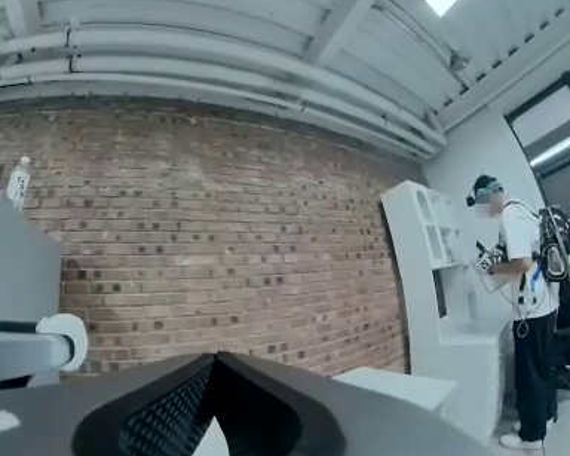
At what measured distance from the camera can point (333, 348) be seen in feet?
4.023

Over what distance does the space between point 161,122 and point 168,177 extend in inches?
16.00

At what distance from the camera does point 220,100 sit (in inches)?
55.65

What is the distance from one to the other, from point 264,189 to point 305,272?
1.760ft

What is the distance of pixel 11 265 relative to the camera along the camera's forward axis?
0.281 metres

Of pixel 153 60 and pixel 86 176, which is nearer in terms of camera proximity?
pixel 86 176

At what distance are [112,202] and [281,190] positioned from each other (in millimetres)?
964

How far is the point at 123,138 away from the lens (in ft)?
3.221

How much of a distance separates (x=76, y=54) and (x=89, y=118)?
15.39 inches

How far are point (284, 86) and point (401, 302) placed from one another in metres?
1.738

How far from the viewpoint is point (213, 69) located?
44.46 inches

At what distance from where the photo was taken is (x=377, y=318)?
1.489m

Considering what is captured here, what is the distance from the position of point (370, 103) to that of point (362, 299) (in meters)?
1.418

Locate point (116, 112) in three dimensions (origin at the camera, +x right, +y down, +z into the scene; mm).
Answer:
(-954, -733, 1009)

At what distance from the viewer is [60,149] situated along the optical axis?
76.7 centimetres

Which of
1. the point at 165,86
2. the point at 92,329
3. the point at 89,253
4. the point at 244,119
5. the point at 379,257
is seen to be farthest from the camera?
the point at 379,257

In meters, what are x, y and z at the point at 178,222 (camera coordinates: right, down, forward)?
(-0.508, -0.034, 0.998)

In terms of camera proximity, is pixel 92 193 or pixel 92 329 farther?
pixel 92 193

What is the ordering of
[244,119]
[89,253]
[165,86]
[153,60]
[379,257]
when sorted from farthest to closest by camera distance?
[379,257] → [244,119] → [165,86] → [153,60] → [89,253]

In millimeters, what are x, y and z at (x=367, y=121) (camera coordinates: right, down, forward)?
(718, -881, 1844)

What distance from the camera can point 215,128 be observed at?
1321 millimetres

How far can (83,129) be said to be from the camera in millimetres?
869

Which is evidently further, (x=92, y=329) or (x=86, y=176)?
(x=86, y=176)
